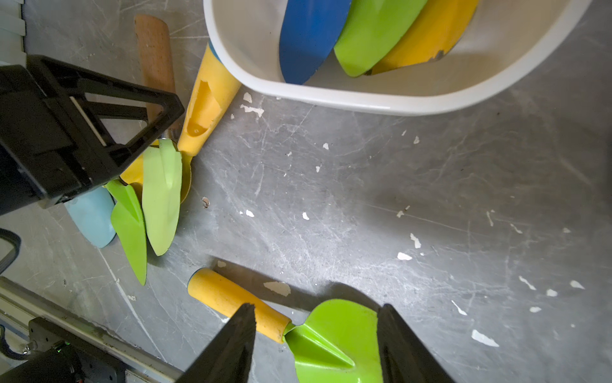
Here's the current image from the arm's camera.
If objects are stored in an array ordered by image column, with index 0 at the left, which gets the last index: the wooden handle at (149, 27) or the shovel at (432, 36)?
=> The shovel.
Cropping away the upper part of the picture bit by bit, which of the shovel or the yellow handle at (211, 289) is the last to remain?
=> The yellow handle.
Would a camera move just long enough to touch the shovel be too short to touch the yellow handle at (211, 289)?
=> Yes.
Which would be the incorrect pick if the instruction was 'take the one on the right in this view', the yellow handle at (211, 289) or the shovel?
=> The yellow handle.
Suppose a grasp at the current spot misses the yellow handle at (211, 289). Seen from the camera, which side of the yellow handle at (211, 289) did the empty grasp land on, left or right?
=> Right.
When the wooden handle at (149, 27) is dragged toward the photo's centre, which side of it leads, left or right?
=> Right.
